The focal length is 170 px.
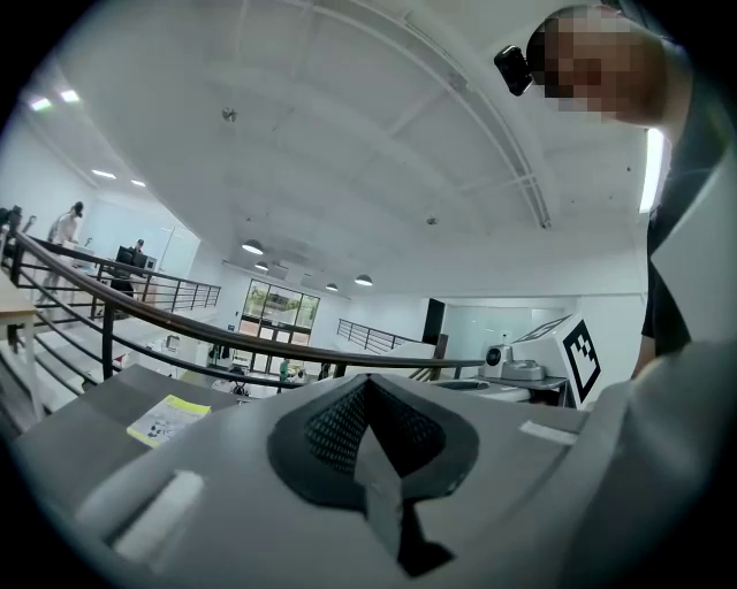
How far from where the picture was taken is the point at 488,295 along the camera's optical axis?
3147 mm

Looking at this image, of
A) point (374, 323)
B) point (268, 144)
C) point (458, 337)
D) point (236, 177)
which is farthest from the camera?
point (374, 323)

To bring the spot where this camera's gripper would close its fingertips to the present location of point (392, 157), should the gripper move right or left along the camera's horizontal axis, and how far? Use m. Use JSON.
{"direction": "right", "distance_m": 0.361}

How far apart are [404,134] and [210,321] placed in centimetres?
790.2

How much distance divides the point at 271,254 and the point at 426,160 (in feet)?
20.90

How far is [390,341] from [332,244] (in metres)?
3.78

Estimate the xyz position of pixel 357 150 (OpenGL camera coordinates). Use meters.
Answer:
(-0.165, 2.219, -2.290)

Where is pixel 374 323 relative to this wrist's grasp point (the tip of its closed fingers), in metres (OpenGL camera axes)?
(0.242, -1.168, -6.290)

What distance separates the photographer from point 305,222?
15.536ft

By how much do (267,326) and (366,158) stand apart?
700.8 centimetres

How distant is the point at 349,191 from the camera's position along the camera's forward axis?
3.32 meters

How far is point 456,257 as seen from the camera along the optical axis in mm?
3926

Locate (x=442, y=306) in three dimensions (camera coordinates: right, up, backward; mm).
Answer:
(2516, -522, -5590)

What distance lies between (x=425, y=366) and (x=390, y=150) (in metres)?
2.87

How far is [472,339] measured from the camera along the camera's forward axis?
4852 millimetres

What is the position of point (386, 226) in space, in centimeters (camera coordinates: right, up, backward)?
(46.6, 167.3, -428.6)

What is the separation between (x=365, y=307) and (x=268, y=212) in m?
4.82

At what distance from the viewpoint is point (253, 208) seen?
4.18m

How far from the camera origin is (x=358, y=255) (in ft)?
20.77

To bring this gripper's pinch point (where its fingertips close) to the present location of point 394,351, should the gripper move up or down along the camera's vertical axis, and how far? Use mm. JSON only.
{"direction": "down", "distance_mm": 1098}

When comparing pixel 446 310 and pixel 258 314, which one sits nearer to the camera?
pixel 446 310

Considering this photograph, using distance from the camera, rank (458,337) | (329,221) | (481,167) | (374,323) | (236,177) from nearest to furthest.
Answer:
(481,167) → (236,177) → (329,221) → (458,337) → (374,323)

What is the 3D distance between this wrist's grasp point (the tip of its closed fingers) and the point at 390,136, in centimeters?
287.8

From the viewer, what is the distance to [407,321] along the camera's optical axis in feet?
17.68

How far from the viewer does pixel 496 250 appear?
3.12 m

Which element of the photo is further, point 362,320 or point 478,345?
point 362,320
